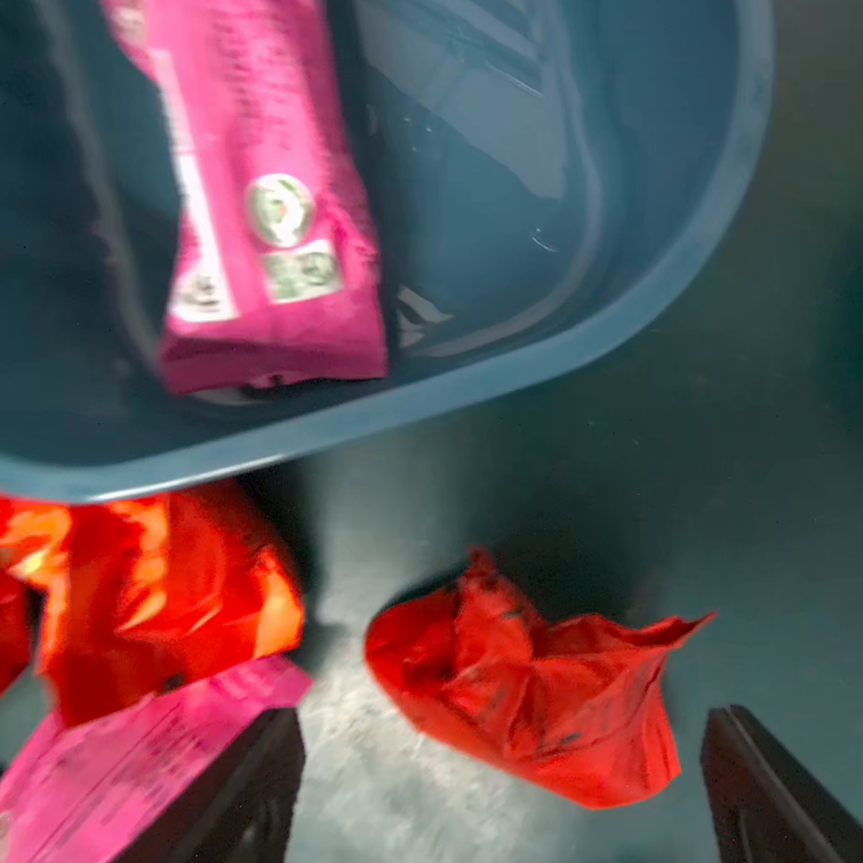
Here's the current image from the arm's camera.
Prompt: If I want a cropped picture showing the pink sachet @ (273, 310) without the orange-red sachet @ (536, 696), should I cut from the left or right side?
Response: Right.

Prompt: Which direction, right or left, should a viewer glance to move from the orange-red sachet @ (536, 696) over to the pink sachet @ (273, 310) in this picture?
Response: Left.

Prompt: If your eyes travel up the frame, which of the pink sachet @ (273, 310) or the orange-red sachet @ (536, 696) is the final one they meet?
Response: The pink sachet.

